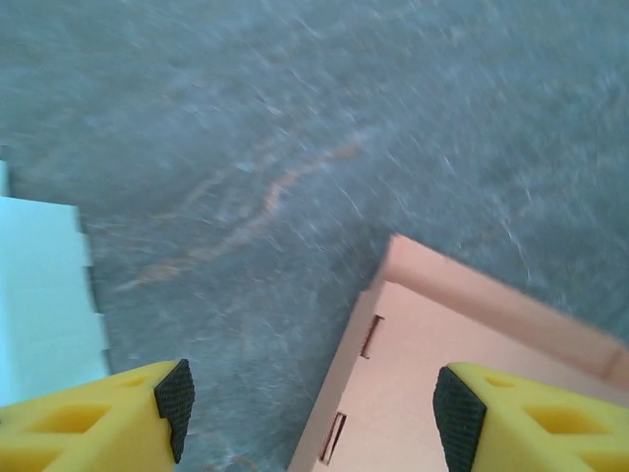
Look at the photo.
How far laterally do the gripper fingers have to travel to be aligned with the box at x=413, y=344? 0.045 m right.
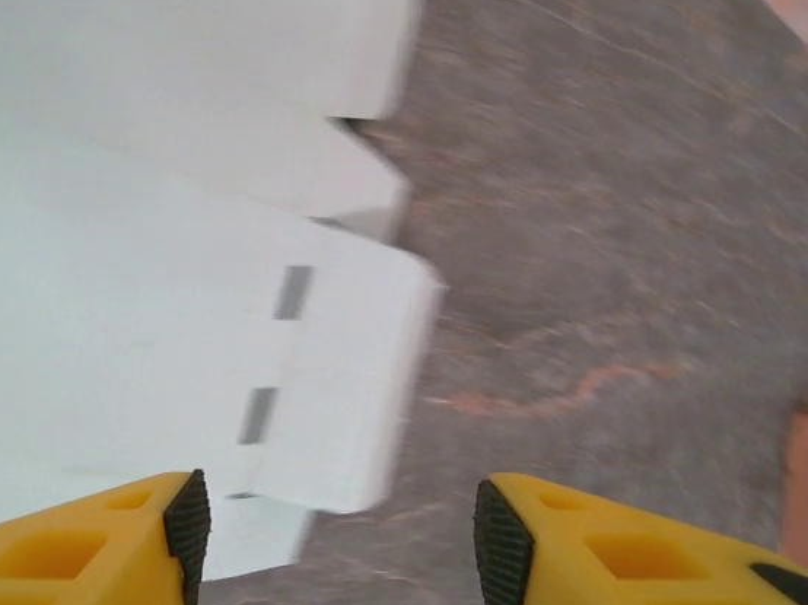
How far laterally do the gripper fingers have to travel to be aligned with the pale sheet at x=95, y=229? 0.077 m left.
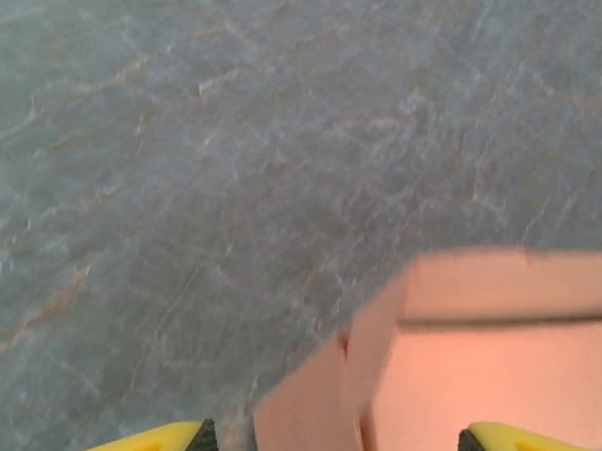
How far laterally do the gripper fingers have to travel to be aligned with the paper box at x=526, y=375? 0.056 m right.
